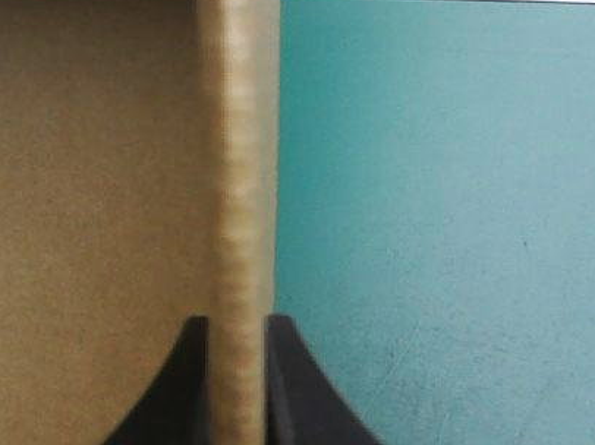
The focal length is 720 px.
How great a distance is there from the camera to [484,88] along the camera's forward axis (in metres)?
0.55

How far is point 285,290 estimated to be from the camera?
0.52 m

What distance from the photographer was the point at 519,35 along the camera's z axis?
1.863ft

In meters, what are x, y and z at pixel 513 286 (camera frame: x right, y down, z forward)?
(0.138, 0.040, 0.488)

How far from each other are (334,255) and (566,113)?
0.19 meters

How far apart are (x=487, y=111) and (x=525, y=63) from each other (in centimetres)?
5.0

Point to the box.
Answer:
[241, 139]

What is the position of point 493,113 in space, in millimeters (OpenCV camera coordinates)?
(142, -81, 544)

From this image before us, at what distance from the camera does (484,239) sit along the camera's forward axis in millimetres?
505

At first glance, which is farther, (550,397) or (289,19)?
(289,19)

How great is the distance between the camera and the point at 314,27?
2.019ft

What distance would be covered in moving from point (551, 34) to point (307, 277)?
263 millimetres

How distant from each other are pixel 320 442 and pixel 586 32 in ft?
1.78

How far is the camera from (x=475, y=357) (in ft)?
1.55

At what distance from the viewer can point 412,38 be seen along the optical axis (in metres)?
0.59

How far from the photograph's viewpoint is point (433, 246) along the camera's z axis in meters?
0.51
